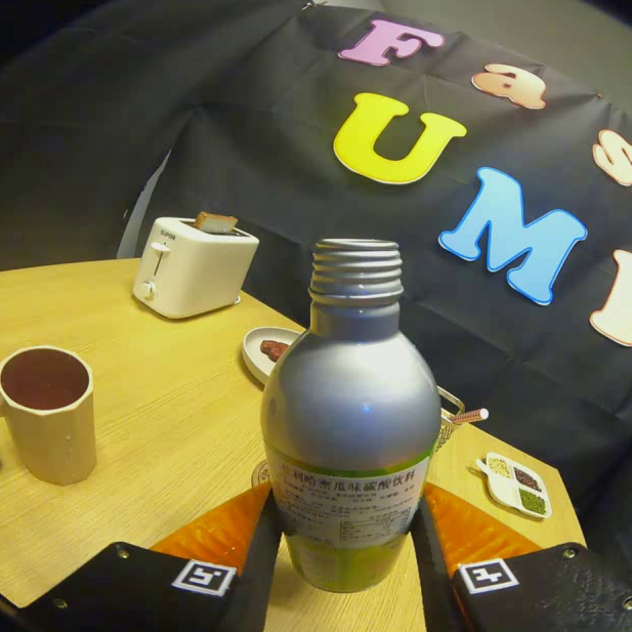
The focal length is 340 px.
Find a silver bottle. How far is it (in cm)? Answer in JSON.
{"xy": [349, 402], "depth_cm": 8.7}
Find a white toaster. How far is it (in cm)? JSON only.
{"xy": [193, 264], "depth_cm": 46.7}
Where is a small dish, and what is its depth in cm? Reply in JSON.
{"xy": [262, 346], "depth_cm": 53.6}
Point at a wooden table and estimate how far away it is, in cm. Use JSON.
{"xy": [158, 432], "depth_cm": 29.5}
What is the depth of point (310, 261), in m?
0.81
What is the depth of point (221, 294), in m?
0.61
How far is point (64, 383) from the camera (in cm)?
21.2
